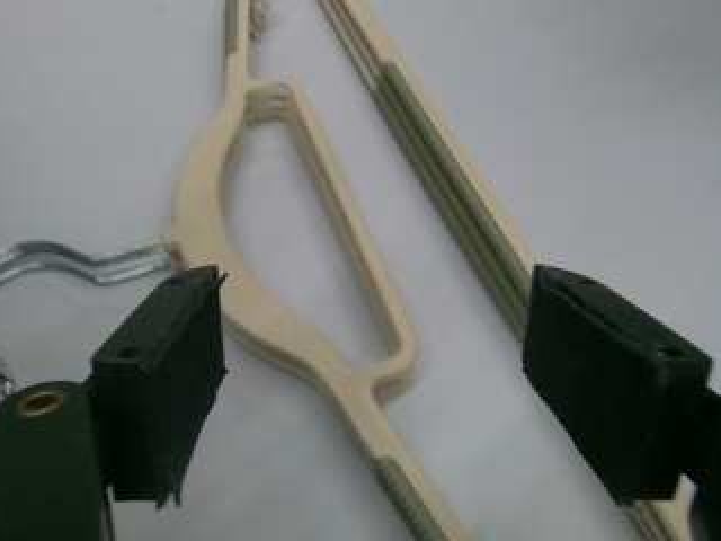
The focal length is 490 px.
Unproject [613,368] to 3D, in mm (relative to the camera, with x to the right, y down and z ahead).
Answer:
(39, 15, 79)

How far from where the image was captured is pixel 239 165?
22.6 cm

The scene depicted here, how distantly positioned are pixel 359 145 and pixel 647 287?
0.475 feet

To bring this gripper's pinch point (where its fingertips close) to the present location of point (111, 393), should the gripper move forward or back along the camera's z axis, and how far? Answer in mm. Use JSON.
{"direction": "back", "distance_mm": 48}

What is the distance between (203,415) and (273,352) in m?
0.088

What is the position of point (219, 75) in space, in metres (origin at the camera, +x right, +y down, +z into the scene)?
(-0.076, -0.105, 0.258)

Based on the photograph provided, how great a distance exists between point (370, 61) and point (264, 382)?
0.189 meters

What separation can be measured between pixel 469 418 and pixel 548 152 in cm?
15.1

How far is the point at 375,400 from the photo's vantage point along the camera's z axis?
0.175m

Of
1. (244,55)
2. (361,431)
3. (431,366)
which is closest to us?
(361,431)

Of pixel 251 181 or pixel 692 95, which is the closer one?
pixel 251 181

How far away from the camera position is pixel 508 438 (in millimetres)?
175

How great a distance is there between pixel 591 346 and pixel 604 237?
168mm

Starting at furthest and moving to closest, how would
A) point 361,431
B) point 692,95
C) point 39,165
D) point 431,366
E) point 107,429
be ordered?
point 692,95
point 39,165
point 431,366
point 361,431
point 107,429

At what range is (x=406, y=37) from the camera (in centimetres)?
29.8

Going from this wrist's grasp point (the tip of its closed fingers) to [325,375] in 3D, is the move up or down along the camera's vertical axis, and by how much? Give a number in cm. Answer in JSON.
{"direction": "down", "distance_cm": 2.9}

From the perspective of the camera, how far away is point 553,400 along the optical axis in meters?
0.095

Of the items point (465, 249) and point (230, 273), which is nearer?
point (230, 273)

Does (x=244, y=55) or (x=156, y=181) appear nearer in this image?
(x=156, y=181)

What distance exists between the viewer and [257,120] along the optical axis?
0.243 meters

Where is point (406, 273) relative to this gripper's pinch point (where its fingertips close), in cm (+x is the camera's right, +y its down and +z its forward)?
(1.8, -0.6, 9.3)

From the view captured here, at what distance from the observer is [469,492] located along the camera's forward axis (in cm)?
16.4

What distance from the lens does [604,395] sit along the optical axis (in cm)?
8.1

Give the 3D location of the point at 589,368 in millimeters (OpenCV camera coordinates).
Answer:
(38, 17, 85)

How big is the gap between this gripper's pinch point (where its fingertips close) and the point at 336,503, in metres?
0.080

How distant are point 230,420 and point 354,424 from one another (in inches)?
1.67

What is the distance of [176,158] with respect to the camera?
22.3 cm
